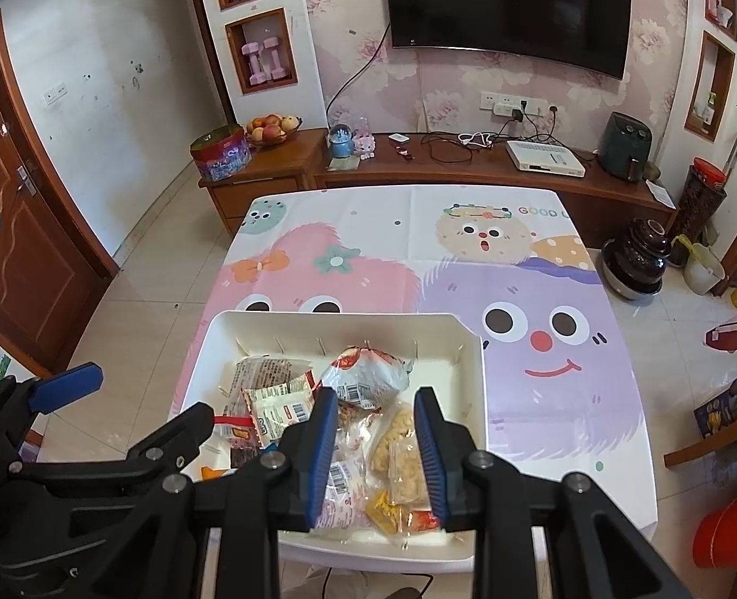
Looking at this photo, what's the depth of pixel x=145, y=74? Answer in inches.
62.7 inches
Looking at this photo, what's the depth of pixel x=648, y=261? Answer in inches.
40.2 inches
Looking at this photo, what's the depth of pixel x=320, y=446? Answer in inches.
3.7 inches
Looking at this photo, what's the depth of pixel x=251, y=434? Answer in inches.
12.7 inches
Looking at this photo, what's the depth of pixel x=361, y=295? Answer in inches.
19.1 inches
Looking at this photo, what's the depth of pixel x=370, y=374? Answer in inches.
13.5 inches
